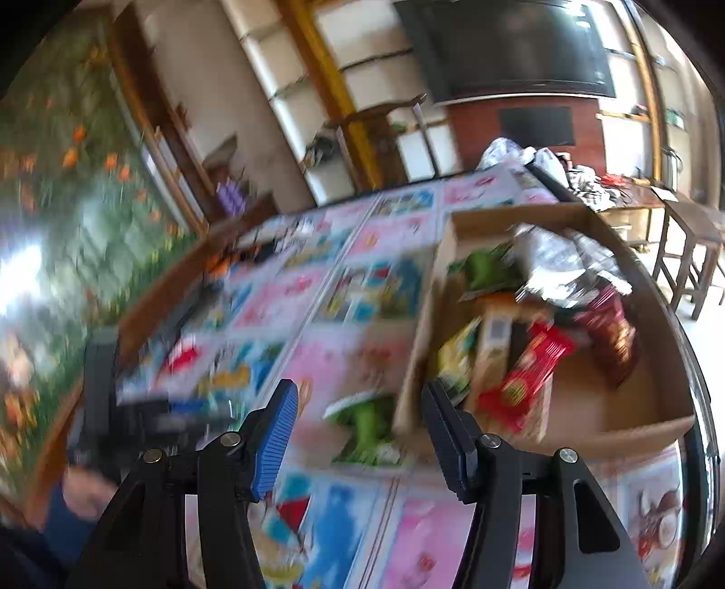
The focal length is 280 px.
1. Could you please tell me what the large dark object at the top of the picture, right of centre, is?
It is a large flat-screen television mounted on the wall.
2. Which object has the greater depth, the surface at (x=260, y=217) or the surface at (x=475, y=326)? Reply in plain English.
The surface at (x=260, y=217).
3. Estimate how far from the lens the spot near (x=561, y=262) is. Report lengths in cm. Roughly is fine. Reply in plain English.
It's about 18 cm away.
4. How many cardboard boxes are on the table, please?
One.
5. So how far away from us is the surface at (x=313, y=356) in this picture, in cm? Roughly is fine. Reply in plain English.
Roughly 29 cm.
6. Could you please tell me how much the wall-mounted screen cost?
Sorry, the photo can't show that.
